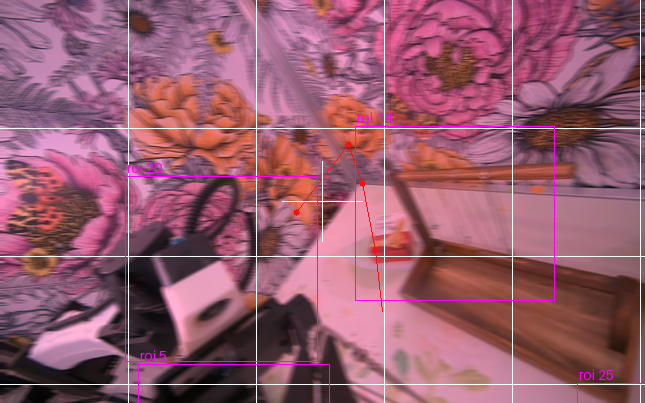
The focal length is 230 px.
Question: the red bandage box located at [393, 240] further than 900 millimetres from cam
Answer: No

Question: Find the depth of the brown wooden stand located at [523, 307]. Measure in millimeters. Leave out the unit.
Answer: 384

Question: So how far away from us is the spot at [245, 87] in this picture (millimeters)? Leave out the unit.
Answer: 734

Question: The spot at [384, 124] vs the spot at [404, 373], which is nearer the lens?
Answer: spot at [404, 373]

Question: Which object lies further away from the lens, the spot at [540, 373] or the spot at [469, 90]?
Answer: spot at [469, 90]

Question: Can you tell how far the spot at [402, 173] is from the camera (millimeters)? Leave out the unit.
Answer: 410

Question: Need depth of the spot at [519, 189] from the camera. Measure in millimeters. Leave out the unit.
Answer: 538

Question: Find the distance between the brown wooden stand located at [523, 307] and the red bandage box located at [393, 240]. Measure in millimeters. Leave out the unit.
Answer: 270

